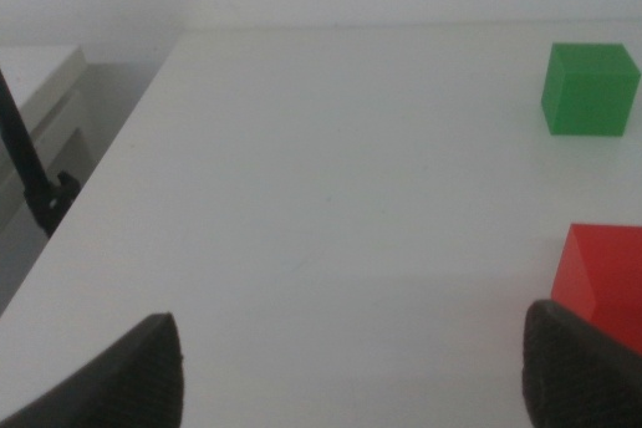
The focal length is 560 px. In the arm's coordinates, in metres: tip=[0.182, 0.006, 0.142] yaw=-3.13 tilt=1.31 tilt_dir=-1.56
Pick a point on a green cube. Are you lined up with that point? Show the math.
Green cube: pixel (589, 87)
Spot straight below the gripper: below the image
Gap right in the image ~ 0.166 m
Gap up in the image ~ 0.278 m
Image right, in the arm's axes = (cos(yaw), sin(yaw)) = (cos(-3.13), sin(-3.13)) = (-1.000, -0.012)
Image up, in the arm's axes = (-sin(yaw), cos(yaw)) = (0.012, -1.000)
Move = gap right * image right + gap up * image up = 0.166 * (-1.000, -0.012) + 0.278 * (0.012, -1.000) = (-0.163, -0.280) m
New position = tip + move = (0.182, 0.006) + (-0.163, -0.280) = (0.019, -0.274) m
Length of the move = sqrt((-0.163)**2 + (-0.280)**2) = 0.324 m
Lined up (within 0.02 m)? 0.324 >= 0.02, so no
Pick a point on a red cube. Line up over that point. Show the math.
Red cube: pixel (638, 295)
Spot straight below the gripper: below the image
Gap right in the image ~ 0.110 m
Gap up in the image ~ 0.076 m
Image right, in the arm's axes = (cos(yaw), sin(yaw)) = (cos(-3.13), sin(-3.13)) = (-1.000, -0.012)
Image up, in the arm's axes = (-sin(yaw), cos(yaw)) = (0.012, -1.000)
Move = gap right * image right + gap up * image up = 0.110 * (-1.000, -0.012) + 0.076 * (0.012, -1.000) = (-0.109, -0.077) m
New position = tip + move = (0.182, 0.006) + (-0.109, -0.077) = (0.073, -0.071) m
Length of the move = sqrt((-0.109)**2 + (-0.077)**2) = 0.133 m
Lined up before the move (within 0.02 m)? 0.133 >= 0.02, so no
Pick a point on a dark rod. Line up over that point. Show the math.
Dark rod: pixel (4, 118)
Spot straight below the gripper: below the image
Gap right in the image ~ -0.220 m
Gap up in the image ~ 0.252 m
Image right, in the arm's axes = (cos(yaw), sin(yaw)) = (cos(-3.13), sin(-3.13)) = (-1.000, -0.012)
Image up, in the arm's axes = (-sin(yaw), cos(yaw)) = (0.012, -1.000)
Move = gap right * image right + gap up * image up = -0.220 * (-1.000, -0.012) + 0.252 * (0.012, -1.000) = (0.223, -0.249) m
New position = tip + move = (0.182, 0.006) + (0.223, -0.249) = (0.405, -0.243) m
Length of the move = sqrt(0.223**2 + (-0.249)**2) = 0.334 m
Lined up before the move (within 0.02 m)? 0.334 >= 0.02, so no
